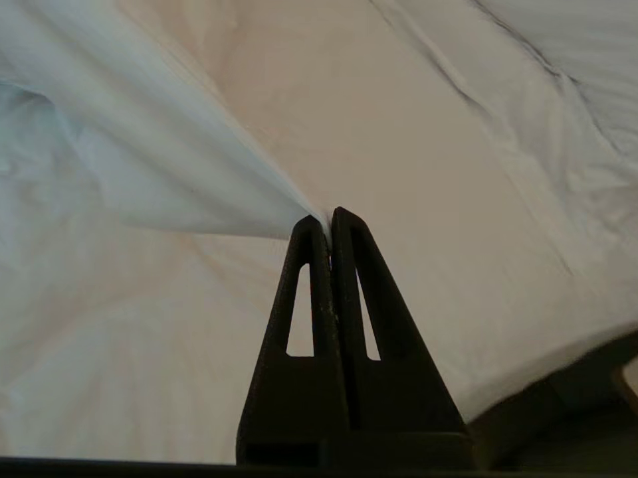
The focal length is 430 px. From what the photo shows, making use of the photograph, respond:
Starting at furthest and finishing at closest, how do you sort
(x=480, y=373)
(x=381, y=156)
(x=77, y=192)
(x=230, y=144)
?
(x=381, y=156) > (x=480, y=373) > (x=77, y=192) > (x=230, y=144)

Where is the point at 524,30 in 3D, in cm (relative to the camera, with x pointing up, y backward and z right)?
(31.9, -68.5, 31.2)

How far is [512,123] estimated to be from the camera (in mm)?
647

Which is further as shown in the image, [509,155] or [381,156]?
[509,155]

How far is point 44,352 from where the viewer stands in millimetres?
283

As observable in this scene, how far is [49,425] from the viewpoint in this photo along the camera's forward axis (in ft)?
0.860

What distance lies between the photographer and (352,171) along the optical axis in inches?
20.12

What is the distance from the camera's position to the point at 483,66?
67.4 cm

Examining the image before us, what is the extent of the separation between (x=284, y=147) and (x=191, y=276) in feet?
0.679

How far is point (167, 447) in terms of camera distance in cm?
28.4

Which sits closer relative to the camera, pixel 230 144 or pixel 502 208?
pixel 230 144

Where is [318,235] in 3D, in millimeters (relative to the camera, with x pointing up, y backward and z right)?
(1, -124, -1)

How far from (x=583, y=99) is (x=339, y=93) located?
1.092 ft

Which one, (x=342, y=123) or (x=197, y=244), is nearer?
(x=197, y=244)

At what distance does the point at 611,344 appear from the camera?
643mm

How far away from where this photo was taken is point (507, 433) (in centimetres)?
93.9

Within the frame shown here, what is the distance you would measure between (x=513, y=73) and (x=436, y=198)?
0.875 ft

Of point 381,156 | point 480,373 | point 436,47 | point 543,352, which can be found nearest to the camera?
point 480,373

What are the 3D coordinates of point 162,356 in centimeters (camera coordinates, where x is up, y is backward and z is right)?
(-8.7, -31.1, -11.7)

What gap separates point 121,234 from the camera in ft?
1.170

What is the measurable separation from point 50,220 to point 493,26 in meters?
0.696

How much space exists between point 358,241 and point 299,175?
0.369 metres

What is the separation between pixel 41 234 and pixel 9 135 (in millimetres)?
120
